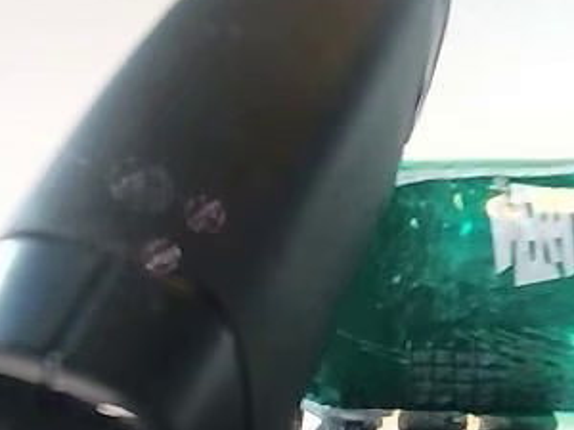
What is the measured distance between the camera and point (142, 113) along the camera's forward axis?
6.5 cm

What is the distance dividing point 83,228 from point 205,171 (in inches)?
0.51

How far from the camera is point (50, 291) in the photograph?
0.180 ft

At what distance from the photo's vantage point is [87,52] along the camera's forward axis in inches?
12.50

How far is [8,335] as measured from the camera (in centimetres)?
5.3

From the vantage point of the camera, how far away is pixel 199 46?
0.071m

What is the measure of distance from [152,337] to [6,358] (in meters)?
0.012

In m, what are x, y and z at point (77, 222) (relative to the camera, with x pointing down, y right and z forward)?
(0.001, -0.020, 0.059)

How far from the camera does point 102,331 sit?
52mm

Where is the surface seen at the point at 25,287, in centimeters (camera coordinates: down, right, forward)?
(0.7, -2.4, 5.6)

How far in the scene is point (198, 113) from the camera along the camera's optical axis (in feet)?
0.213

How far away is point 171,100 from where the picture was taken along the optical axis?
0.066 meters

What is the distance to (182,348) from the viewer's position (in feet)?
0.176

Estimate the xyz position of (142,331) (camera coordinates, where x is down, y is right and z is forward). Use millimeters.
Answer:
(11, -13, 53)
